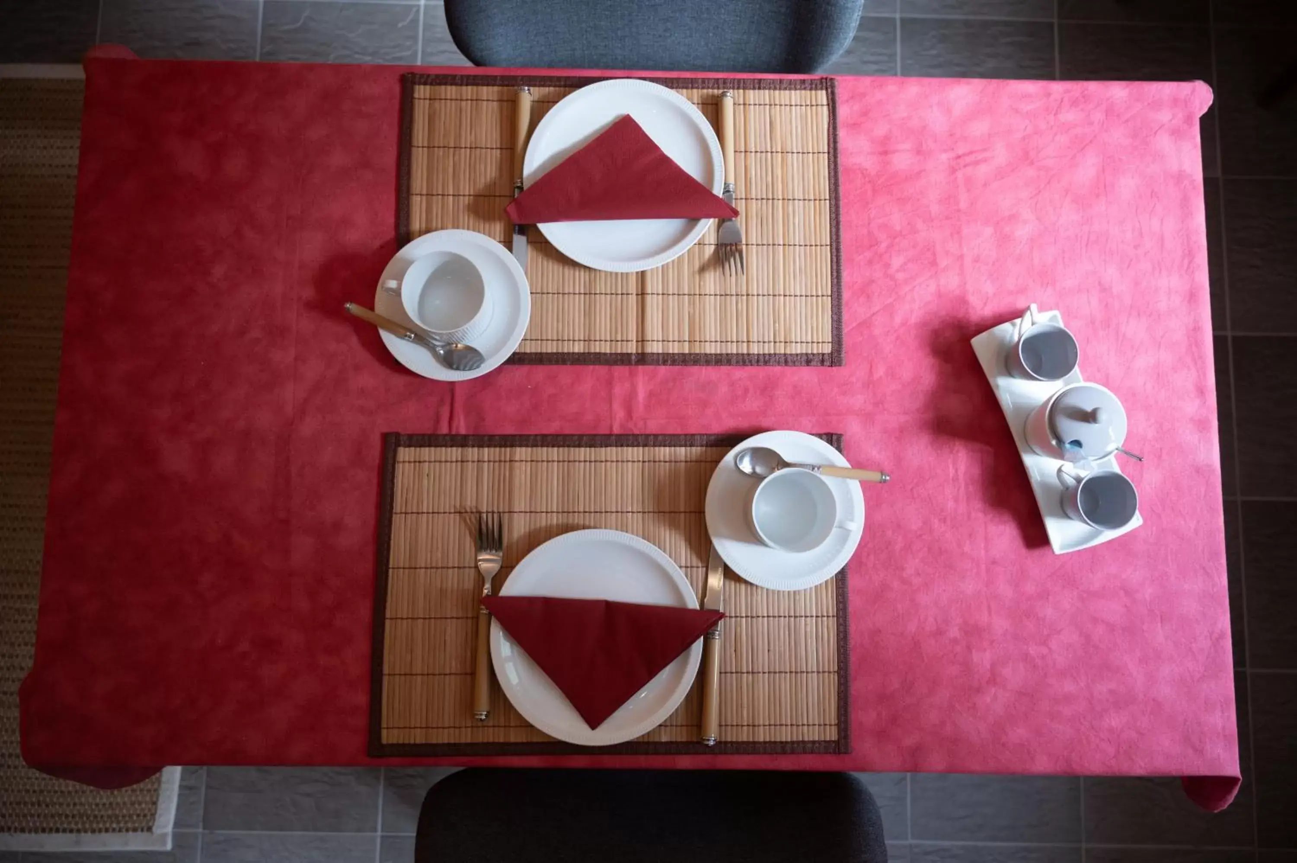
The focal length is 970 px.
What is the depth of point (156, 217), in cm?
99.6
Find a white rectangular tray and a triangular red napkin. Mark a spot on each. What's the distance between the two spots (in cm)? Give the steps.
White rectangular tray: pixel (1034, 462), depth ≈ 96.4 cm
Triangular red napkin: pixel (599, 645), depth ≈ 92.1 cm
Difference across the image ≈ 46.1 cm
Depth difference = 96.4 - 92.1 = 4.3 cm
Distance = sqrt(difference across the image^2 + depth difference^2) = sqrt(46.1^2 + 4.3^2) = 46.3 cm
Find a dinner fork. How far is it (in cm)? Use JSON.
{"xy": [484, 617], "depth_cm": 94.3}
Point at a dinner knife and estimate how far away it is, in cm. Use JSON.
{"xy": [711, 652], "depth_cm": 93.2}
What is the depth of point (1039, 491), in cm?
96.0
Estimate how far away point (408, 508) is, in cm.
96.2
